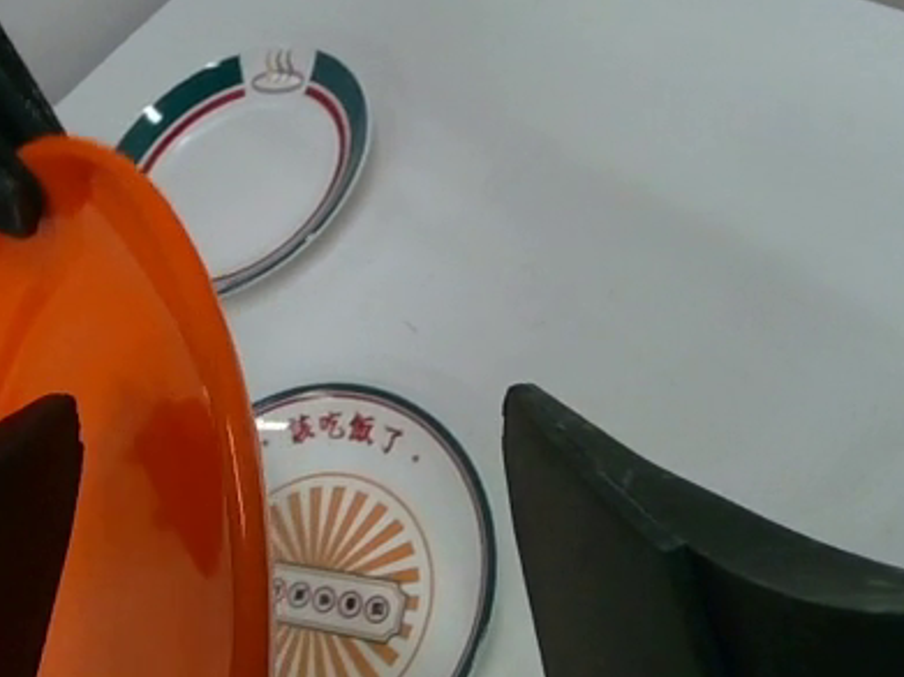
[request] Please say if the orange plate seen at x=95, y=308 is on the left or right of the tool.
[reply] left
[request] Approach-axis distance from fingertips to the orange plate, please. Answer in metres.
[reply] 0.014 metres
